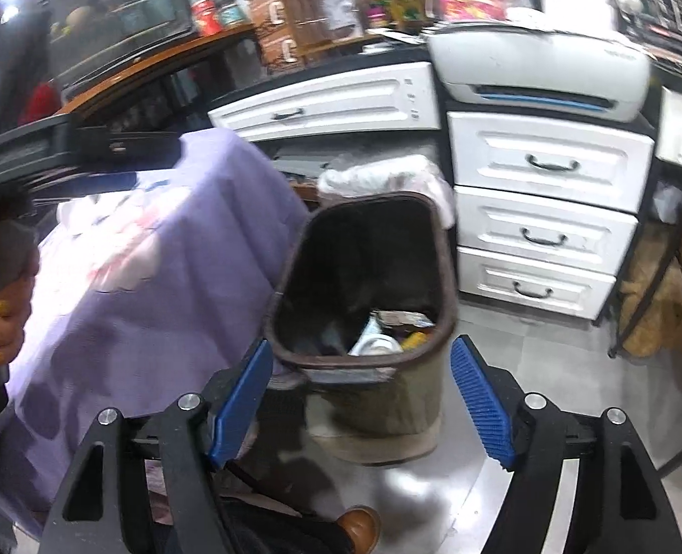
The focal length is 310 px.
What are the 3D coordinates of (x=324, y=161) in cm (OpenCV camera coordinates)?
(-5.7, -36.5, 93.0)

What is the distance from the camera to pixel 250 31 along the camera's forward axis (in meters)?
0.912

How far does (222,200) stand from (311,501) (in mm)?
729

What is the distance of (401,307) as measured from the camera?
628mm

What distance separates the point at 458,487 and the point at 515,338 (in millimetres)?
449

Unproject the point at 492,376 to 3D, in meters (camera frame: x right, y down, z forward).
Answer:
(0.048, 0.032, 0.086)

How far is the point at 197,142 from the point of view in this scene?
0.437 meters

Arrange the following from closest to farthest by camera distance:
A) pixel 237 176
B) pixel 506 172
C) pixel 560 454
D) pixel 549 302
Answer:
pixel 560 454 < pixel 237 176 < pixel 506 172 < pixel 549 302

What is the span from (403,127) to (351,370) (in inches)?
21.13

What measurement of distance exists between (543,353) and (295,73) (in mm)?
1004

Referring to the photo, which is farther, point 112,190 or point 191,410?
point 112,190

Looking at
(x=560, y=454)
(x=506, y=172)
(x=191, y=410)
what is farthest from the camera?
(x=506, y=172)

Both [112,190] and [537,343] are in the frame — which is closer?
[112,190]

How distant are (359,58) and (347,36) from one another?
0.832 ft

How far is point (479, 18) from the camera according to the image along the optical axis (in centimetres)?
37.7

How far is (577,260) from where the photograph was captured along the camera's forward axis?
0.562m

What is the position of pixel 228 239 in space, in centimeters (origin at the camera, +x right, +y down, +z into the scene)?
(-11.1, -3.6, 28.7)

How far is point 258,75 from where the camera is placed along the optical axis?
3.898 ft

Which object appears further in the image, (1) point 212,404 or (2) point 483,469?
(2) point 483,469

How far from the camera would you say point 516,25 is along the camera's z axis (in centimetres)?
29.2

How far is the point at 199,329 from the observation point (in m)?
0.240

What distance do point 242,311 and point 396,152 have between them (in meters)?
0.602

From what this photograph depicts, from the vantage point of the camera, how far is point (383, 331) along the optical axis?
0.598m
